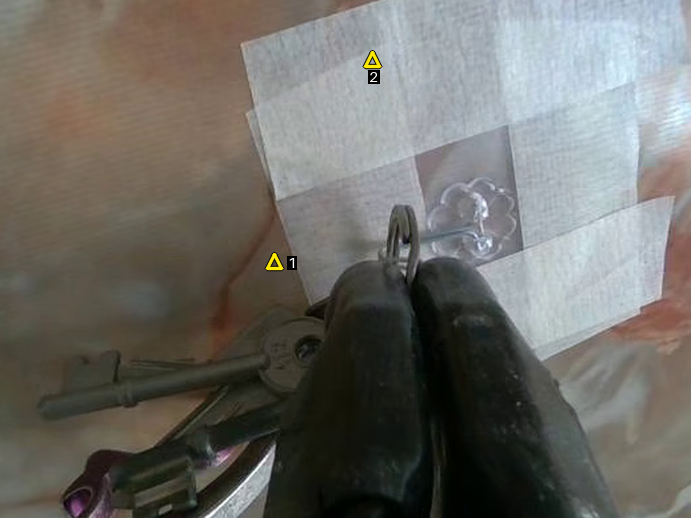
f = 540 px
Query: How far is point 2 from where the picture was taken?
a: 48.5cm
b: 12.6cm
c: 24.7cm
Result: b
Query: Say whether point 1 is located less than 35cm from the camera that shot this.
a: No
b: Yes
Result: b
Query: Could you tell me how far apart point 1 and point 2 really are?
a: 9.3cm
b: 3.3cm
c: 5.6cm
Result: c
